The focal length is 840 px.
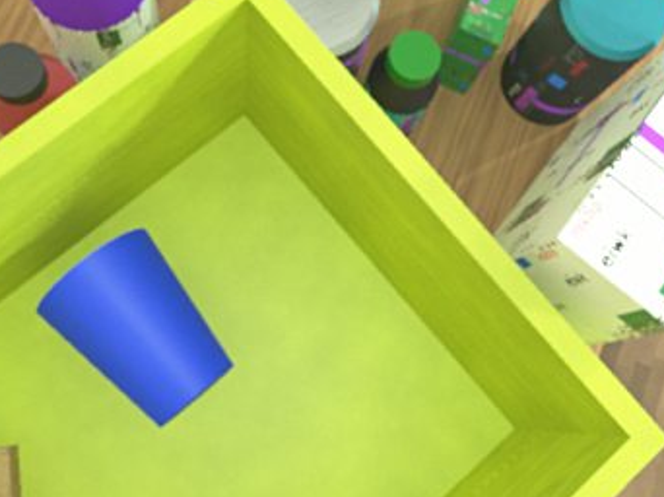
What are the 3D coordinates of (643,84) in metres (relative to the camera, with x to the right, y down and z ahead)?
(0.170, -0.090, 0.456)

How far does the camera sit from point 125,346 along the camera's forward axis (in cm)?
45.8

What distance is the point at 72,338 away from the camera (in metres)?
0.469

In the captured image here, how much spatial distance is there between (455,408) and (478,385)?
0.022 meters

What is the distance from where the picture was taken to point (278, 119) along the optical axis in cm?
50.3

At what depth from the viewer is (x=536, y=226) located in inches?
17.18

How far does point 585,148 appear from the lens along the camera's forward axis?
1.570ft

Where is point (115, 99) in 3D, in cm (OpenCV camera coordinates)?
(-10.1, -6.9, 39.3)

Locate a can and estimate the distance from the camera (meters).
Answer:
(585, 39), 0.473 meters

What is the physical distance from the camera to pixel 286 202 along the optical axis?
55.7cm

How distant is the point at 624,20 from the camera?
47.6 cm

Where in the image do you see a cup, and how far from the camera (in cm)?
[136,327], 45.8 cm

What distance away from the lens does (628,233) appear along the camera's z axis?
0.370 metres

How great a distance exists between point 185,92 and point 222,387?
0.621 feet
